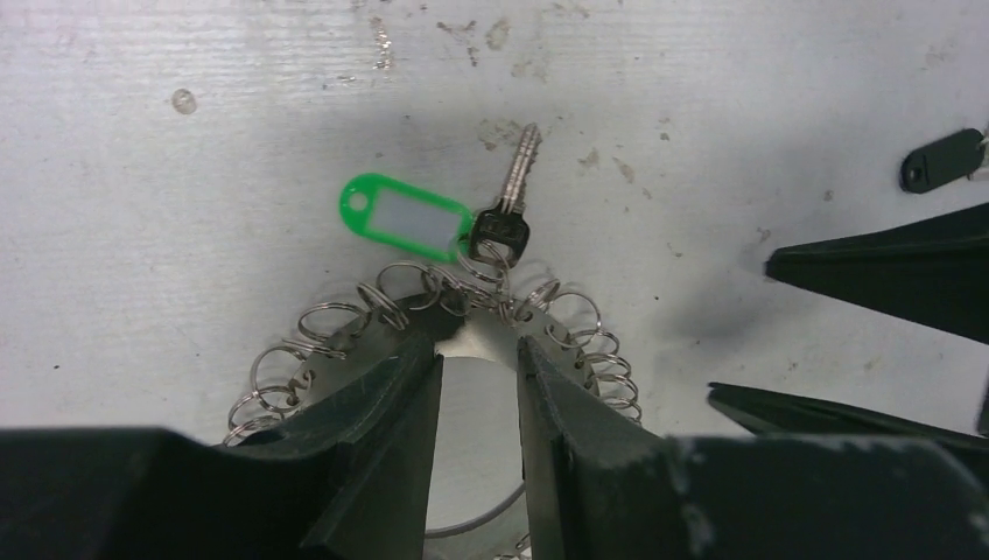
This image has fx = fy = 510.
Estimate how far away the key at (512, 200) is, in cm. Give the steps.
Physical size ≈ 5.1 cm
Opposite edges: (489, 264), (538, 131)
Size in the image = √((538 - 489)² + (264 - 131)²) = 142 px
Distance = focal length × physical size / size in the image = 510 × 5.1 / 142 = 18.3 cm
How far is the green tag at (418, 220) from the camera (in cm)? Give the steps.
Physical size ≈ 4.4 cm
Opposite edges: (341, 195), (462, 235)
Size in the image = √((462 - 341)² + (235 - 195)²) = 127 px
Distance = focal length × physical size / size in the image = 510 × 4.4 / 127 = 17.7 cm
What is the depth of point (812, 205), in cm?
22.8
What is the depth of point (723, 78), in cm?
19.7
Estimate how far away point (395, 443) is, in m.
0.089
